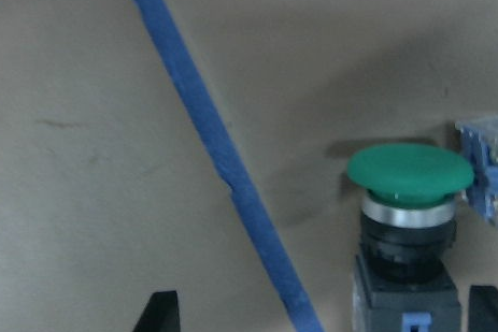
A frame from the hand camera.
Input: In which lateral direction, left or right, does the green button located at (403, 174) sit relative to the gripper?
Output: Right.
